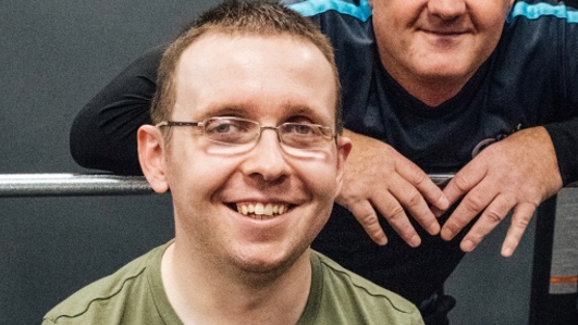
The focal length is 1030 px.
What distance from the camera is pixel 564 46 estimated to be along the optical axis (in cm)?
165

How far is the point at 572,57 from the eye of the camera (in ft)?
5.41

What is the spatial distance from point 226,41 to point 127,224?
1.48 meters

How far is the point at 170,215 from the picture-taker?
2.57 meters

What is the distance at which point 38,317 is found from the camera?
8.50ft

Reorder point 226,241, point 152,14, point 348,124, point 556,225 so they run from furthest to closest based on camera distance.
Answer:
point 152,14, point 556,225, point 348,124, point 226,241

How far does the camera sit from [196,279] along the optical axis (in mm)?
1183

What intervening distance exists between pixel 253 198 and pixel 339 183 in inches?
5.5

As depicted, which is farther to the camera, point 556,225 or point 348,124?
point 556,225

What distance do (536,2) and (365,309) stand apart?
2.51 feet

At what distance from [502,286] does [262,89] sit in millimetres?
1743

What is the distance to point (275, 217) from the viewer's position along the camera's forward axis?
3.67 ft

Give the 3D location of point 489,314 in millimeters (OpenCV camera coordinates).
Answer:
(532, 405, 2707)

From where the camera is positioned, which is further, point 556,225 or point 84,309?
point 556,225

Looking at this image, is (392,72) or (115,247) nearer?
(392,72)

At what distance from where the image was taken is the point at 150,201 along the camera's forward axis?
2555mm

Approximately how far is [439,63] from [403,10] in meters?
0.10

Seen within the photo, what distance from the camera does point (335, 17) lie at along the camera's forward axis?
1.62m

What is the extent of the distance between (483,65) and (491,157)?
0.19 metres

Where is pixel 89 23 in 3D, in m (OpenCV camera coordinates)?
(-0.47, -0.33, 2.46)

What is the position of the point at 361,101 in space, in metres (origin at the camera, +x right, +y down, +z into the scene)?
(0.11, -0.10, 1.61)

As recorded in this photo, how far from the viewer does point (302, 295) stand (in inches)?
47.9

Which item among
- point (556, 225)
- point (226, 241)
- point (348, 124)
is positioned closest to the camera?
point (226, 241)
